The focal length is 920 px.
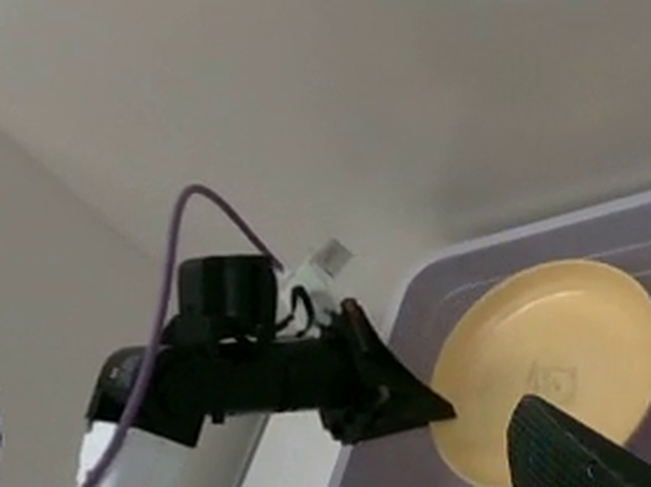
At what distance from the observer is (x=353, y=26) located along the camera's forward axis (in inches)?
28.82

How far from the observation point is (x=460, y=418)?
2.431 ft

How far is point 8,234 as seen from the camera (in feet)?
3.216

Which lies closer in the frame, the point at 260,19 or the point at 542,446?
the point at 542,446

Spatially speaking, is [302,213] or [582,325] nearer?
[582,325]

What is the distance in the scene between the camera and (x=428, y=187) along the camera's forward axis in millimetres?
854

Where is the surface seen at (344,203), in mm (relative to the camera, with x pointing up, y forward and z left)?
(38, 911, -18)

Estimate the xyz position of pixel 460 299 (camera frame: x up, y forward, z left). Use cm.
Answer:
(-5.5, 89.1, -13.0)

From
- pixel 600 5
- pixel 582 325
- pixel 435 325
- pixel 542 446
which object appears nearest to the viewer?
pixel 542 446

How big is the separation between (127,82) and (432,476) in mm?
465

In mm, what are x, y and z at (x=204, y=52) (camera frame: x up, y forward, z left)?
(166, 806, 107)

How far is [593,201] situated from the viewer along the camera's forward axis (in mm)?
798

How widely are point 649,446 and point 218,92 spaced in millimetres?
476

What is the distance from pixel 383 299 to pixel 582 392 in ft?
1.142

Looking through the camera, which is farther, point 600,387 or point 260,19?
point 260,19

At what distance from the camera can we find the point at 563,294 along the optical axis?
75.0 centimetres

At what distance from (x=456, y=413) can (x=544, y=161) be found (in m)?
0.224

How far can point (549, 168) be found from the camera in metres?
0.786

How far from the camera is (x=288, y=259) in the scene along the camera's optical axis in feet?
3.306

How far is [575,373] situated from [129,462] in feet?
1.122

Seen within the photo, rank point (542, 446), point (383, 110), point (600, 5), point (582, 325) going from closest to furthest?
point (542, 446)
point (600, 5)
point (582, 325)
point (383, 110)

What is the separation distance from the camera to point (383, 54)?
744 mm

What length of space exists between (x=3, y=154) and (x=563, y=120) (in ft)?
1.967
